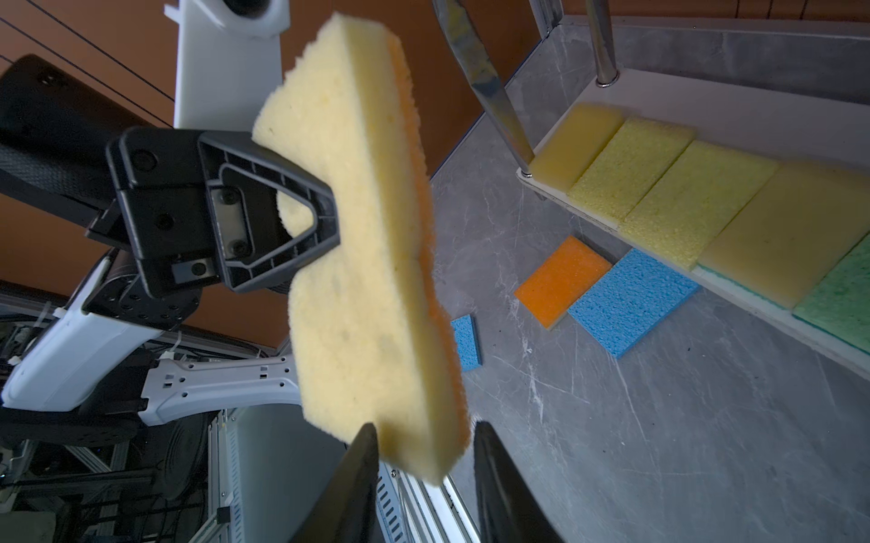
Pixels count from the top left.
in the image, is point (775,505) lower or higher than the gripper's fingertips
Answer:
lower
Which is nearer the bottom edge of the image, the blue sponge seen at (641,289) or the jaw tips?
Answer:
the jaw tips
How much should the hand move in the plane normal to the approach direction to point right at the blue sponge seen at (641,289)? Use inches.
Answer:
10.4 inches right and 4.1 inches down
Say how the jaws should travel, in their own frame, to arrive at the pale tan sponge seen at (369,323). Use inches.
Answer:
0.7 inches left, 1.0 inches up and 0.7 inches forward
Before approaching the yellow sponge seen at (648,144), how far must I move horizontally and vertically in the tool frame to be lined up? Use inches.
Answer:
10.5 inches right and 1.7 inches up
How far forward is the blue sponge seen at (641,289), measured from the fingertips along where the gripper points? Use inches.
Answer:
around 9.7 inches
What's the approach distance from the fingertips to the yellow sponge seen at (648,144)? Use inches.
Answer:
around 12.4 inches
